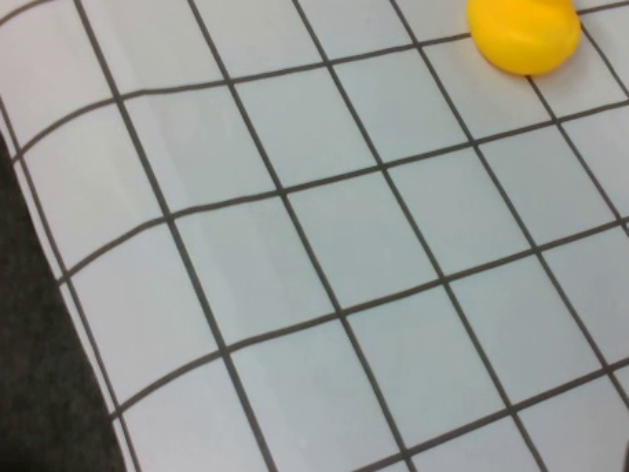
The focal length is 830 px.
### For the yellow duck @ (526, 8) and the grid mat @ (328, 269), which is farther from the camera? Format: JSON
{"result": "yellow duck"}

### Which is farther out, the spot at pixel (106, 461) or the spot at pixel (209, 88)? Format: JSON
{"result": "spot at pixel (106, 461)"}

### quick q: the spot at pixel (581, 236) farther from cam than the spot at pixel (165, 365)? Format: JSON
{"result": true}

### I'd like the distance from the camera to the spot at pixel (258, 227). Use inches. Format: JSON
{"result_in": 10.4}

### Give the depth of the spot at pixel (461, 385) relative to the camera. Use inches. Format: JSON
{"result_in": 9.9}

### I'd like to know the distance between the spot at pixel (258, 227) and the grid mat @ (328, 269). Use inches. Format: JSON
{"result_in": 1.0}

